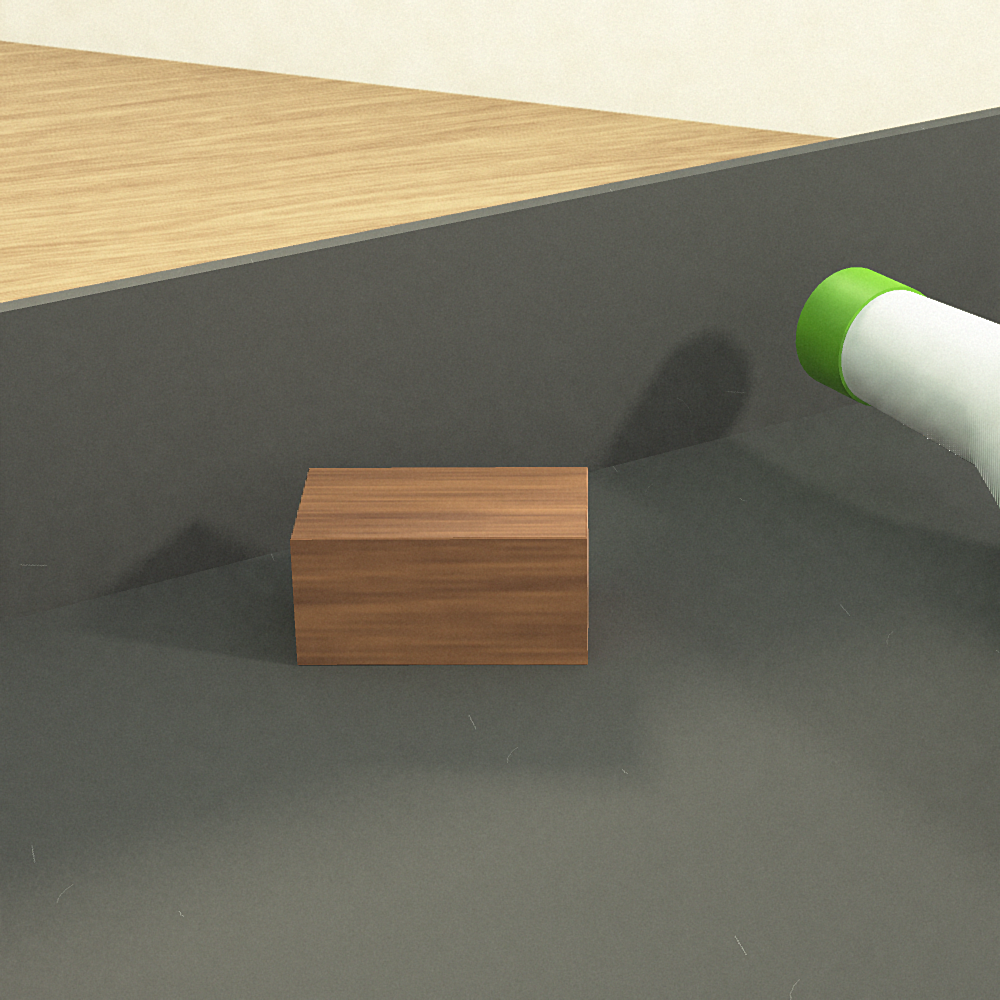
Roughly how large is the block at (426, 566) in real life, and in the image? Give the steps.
Real size ≈ 6.2 cm
Edge pixels: (292, 566), (588, 566)
Apparent size = 588 - 292 = 296 px
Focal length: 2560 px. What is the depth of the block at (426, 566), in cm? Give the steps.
Distance from the camera = focal length * real size / apparent size = 2560 * 6.2 / 296 = 53.6 cm
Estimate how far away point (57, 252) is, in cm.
297.1
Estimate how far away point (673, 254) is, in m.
0.63
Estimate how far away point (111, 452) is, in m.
0.57
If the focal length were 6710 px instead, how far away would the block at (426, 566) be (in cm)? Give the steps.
Distance from the camera = focal length * real size / apparent size = 6710 * 6.2 / 296 = 140.5 cm
